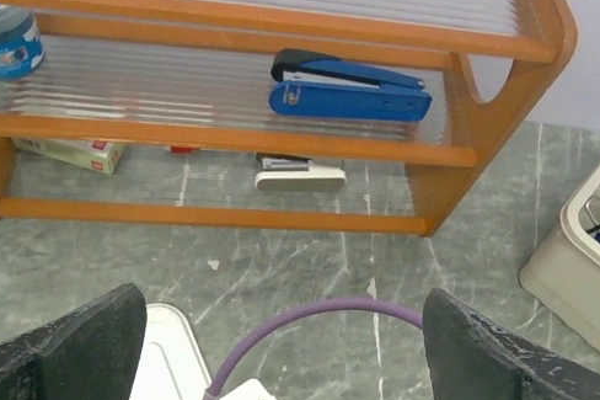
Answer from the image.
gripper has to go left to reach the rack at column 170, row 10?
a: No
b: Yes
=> b
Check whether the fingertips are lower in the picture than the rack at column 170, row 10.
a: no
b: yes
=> b
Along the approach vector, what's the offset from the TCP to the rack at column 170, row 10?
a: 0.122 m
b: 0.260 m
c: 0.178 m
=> b
